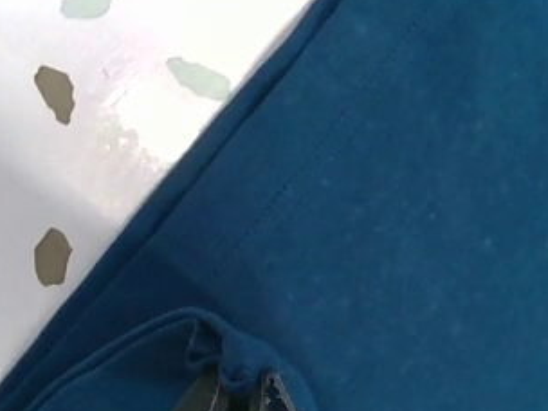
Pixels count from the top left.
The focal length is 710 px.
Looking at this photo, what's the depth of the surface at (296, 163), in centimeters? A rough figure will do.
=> 18 cm.
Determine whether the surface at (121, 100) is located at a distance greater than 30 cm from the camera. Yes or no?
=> No.
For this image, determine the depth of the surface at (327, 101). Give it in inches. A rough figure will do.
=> 7 in.
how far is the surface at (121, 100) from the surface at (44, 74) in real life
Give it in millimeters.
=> 18 mm.
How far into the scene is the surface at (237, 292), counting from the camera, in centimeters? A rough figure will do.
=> 18 cm.
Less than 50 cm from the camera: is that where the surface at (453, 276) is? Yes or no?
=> Yes.
